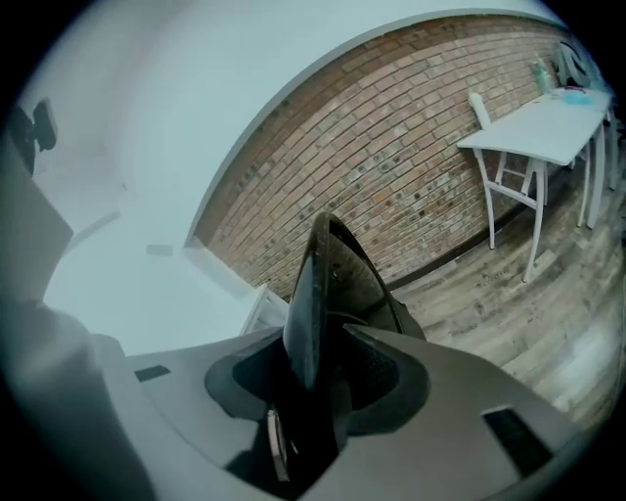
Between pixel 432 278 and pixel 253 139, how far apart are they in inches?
56.14

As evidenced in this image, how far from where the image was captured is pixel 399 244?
0.864 m

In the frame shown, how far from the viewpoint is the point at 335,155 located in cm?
64.9

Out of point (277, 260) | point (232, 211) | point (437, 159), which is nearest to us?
point (437, 159)

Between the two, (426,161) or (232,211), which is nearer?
(426,161)

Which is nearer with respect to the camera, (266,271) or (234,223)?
(234,223)

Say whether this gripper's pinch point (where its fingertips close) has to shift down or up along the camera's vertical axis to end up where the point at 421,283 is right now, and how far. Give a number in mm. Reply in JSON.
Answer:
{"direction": "down", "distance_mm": 162}

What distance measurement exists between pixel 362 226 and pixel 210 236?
1.147 meters

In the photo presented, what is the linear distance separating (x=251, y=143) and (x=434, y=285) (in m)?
1.427

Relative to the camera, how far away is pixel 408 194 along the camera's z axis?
691mm

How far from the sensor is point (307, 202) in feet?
2.646

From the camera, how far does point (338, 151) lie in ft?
2.087

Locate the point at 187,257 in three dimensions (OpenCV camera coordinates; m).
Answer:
(-1.042, 0.034, 0.976)

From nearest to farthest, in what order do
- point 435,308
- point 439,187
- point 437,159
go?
point 437,159, point 439,187, point 435,308

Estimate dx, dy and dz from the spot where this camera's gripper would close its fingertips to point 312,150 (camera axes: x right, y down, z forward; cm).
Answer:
(-0.9, -57.1, 54.3)

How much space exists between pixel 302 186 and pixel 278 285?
0.835 meters

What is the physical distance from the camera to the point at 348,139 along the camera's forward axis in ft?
1.961

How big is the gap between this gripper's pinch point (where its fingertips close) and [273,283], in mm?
1197

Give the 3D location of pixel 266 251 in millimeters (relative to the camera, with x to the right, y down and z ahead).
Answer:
(-361, -12, 1051)

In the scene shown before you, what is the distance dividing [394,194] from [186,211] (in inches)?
50.28

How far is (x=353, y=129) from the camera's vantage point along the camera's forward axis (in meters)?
0.568

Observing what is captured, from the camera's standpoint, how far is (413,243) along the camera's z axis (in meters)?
0.845

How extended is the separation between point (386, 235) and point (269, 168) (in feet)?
2.567

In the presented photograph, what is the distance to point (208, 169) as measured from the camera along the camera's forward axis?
615 millimetres

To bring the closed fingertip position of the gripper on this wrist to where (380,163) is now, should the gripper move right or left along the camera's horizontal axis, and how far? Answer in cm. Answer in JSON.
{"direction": "right", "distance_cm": 32.8}

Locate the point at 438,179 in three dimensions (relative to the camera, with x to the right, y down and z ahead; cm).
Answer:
(66.3, -40.0, 61.0)

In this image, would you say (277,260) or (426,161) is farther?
(277,260)
